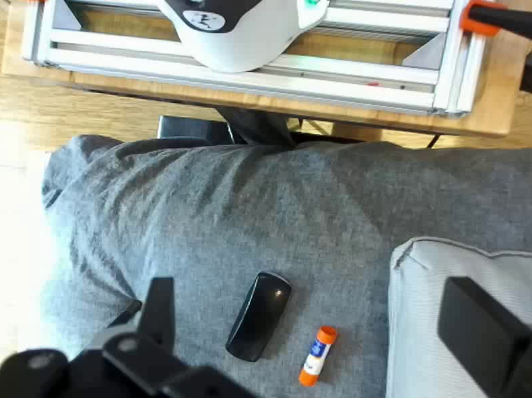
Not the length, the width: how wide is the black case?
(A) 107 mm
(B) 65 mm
(B) 65 mm
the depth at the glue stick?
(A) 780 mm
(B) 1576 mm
(A) 780 mm
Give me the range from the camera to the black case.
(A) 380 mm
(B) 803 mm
(B) 803 mm
